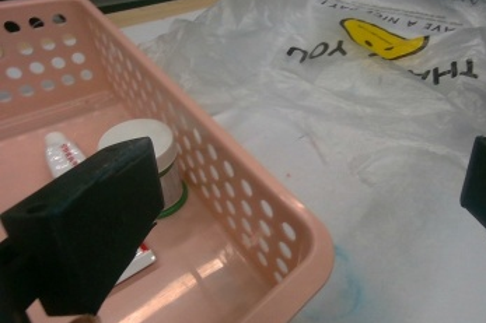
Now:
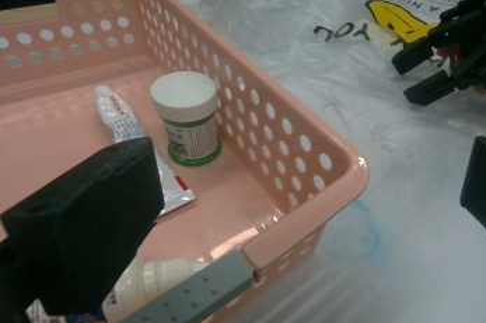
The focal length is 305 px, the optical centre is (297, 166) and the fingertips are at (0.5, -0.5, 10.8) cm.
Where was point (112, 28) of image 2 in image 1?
[66, 66]
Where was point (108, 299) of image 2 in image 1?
out of view
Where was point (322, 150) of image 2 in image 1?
[284, 219]
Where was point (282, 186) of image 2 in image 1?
[250, 243]
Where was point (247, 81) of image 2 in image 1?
[202, 134]
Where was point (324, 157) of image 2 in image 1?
[287, 226]
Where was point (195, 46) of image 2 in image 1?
[150, 91]
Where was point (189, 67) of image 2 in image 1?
[148, 110]
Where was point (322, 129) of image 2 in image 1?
[282, 198]
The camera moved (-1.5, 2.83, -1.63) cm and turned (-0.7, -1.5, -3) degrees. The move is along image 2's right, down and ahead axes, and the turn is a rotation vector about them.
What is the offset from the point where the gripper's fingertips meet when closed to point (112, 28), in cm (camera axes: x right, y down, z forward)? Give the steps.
In image 1: (66, 66)
Lens distortion: small
With the camera's turn undone = (66, 66) rotated by (0.7, 1.5, 3) degrees = (83, 52)
Shift in x = 83 - 112 = -29 px
Pixels from centre = 83 - 297 = -214 px
Depth = (focal length * move right - pixels from centre * move ahead) / shift = (305 * (-1.5) - (-214) * (-1.63)) / (-29) = (-457.5 - 348.82) / (-29) = -806.32 / (-29) = 27.8 cm
Right of the camera: about -17.0 cm
Down from the camera: about -12.8 cm
Offset = (right, down, depth) - fingertips = (-17.0, -12.8, 27.8) - (0.5, -0.5, 10.8) = (-17.5, -12.3, 17.0) cm
Between the fingers? no
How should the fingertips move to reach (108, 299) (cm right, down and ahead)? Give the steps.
In image 1: out of view, so can't triangulate
Depth by eye: about 13.4 cm
Right of the camera = (x - centre x) * depth / focal length = (108 - 297) * 13.4 / 305 = -8.3 cm
Down from the camera = (y - centre y) * depth / focal length = (299 - 166) * 13.4 / 305 = 5.8 cm
Offset = (right, down, depth) - fingertips = (-8.3, 5.8, 13.4) - (0.5, -0.5, 10.8) = (-8.8, 6.3, 2.6) cm
Between the fingers? no
